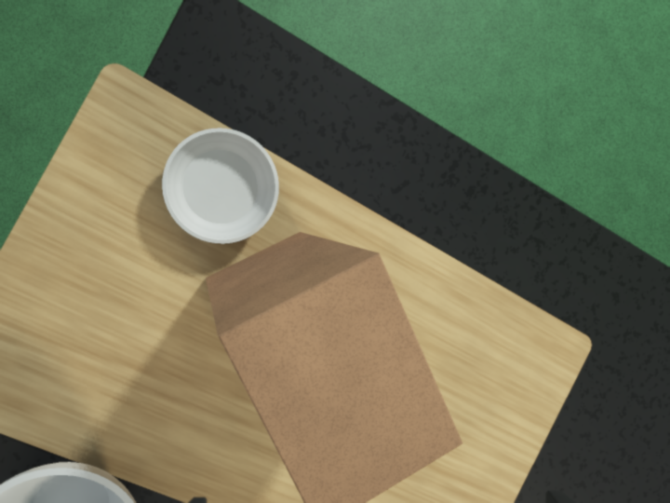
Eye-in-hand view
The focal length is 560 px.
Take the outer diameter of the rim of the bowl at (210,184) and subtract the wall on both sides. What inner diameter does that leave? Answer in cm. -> 7.6 cm
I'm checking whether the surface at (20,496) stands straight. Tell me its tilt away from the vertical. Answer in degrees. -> 30 deg
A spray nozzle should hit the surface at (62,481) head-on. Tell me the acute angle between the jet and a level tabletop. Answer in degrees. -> 90 deg
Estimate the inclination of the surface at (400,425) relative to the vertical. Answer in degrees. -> 90 deg
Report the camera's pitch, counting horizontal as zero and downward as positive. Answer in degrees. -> 75 deg
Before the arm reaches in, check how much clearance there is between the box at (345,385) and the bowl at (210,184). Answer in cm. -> 1.6 cm
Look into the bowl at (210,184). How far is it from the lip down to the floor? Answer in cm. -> 1.6 cm
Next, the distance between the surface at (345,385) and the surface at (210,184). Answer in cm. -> 21.3 cm
